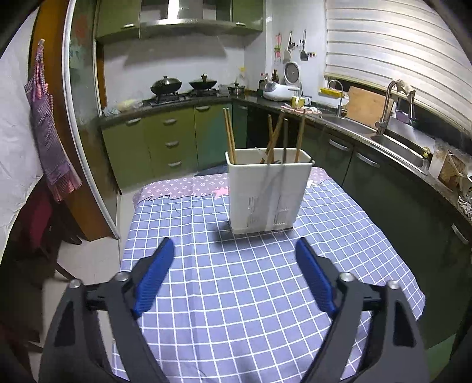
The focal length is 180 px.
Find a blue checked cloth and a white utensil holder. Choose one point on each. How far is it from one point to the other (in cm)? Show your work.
Blue checked cloth: at (206, 309), depth ≈ 23.5 cm
White utensil holder: at (268, 194), depth ≈ 30.5 cm
Offset across the image ≈ 20.3 cm
Depth offset = 30.5 − 23.5 = 7.0 cm
Distance = √(offset across the image² + depth offset²) = √(20.3² + 7.0²) = 21.5 cm
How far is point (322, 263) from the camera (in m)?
0.084
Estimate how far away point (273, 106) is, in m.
1.226
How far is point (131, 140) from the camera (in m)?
1.403
